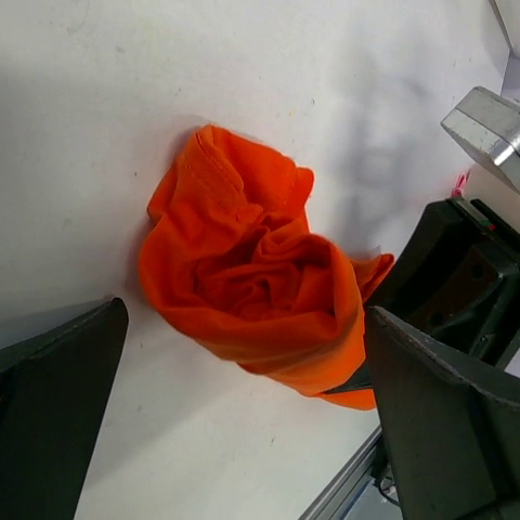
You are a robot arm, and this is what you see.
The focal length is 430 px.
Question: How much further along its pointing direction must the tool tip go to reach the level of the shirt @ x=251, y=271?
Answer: 14 mm

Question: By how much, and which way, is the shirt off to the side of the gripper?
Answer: Right by 3 mm

